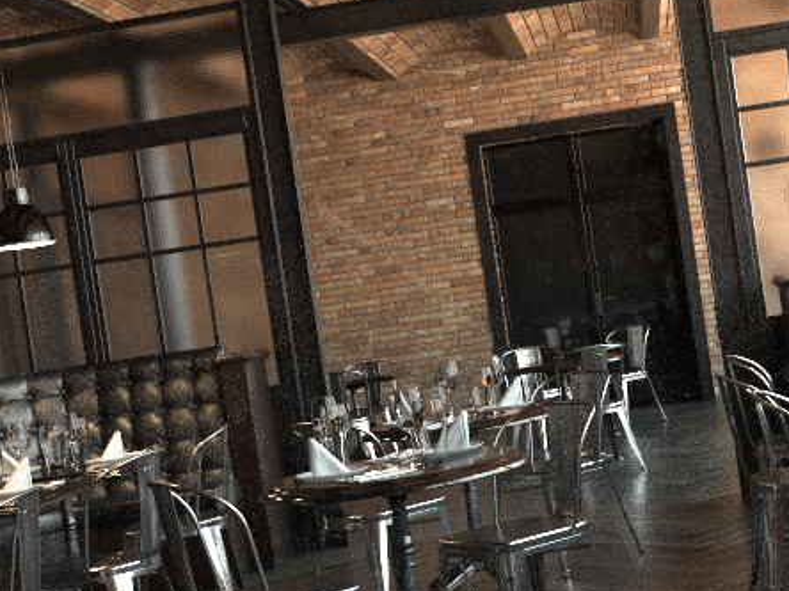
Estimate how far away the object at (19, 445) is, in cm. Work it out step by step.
Edges: (20, 421), (20, 459)
Real span: about 17.0 cm
Span in pixels = 459 - 421 = 38 px
Focal length: about 1580 px
Distance = focal length * real span / span in pixels = 1580 * 17.0 / 38 = 706.8 cm
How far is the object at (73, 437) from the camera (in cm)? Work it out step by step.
Edges: (73, 412), (73, 468)
Real span: about 25.3 cm
Span in pixels = 468 - 412 = 56 px
Distance = focal length * real span / span in pixels = 1580 * 25.3 / 56 = 713.8 cm
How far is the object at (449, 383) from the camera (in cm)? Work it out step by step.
Edges: (449, 358), (449, 415)
Real span: about 25.4 cm
Span in pixels = 415 - 358 = 57 px
Distance = focal length * real span / span in pixels = 1580 * 25.4 / 57 = 704.1 cm
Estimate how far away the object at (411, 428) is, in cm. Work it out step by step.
Edges: (402, 389), (413, 460)
Real span: about 22.4 cm
Span in pixels = sqrt((413 - 402)^2 + (460 - 389)^2) = 72 px
Distance = focal length * real span / span in pixels = 1580 * 22.4 / 72 = 491.6 cm
